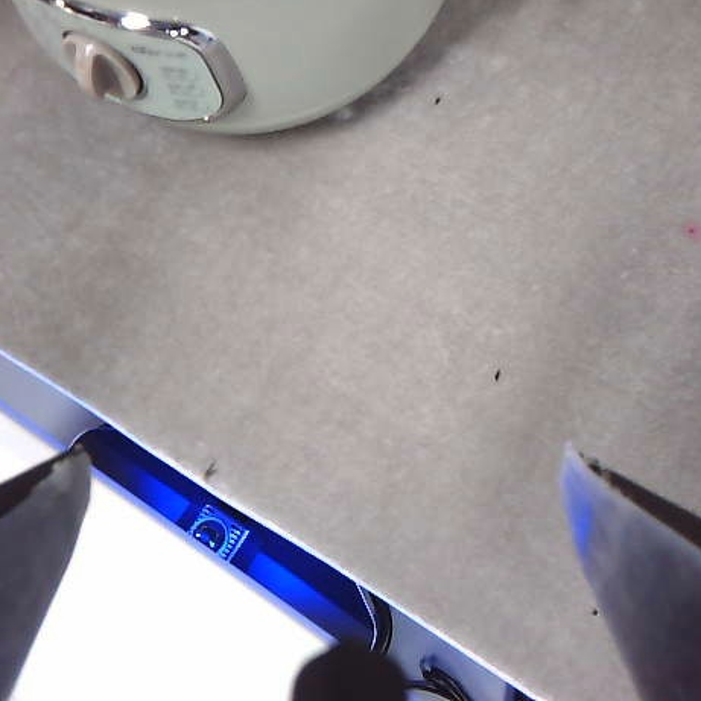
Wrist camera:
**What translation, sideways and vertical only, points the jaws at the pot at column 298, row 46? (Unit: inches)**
0.7 to the left, 3.2 up

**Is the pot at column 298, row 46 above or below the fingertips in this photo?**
above

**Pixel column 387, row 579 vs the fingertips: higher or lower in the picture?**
lower

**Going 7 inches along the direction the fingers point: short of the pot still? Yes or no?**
yes

